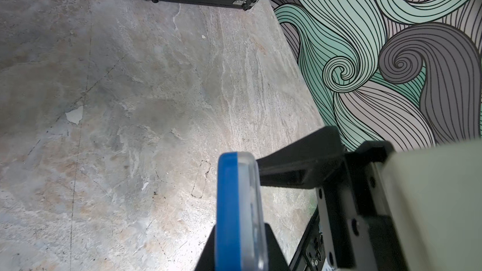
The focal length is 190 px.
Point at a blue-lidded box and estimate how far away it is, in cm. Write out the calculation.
Location: (240, 234)
Edge pixels: (216, 221), (263, 220)
Size in pixels = √((263 - 216)² + (221 - 220)²) = 47 px
True size ≈ 1.8 cm
Distance = focal length × true size / size in pixels = 190 × 1.8 / 47 = 7.3 cm
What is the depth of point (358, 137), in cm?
66.7
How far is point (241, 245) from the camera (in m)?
0.065
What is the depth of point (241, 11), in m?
0.486
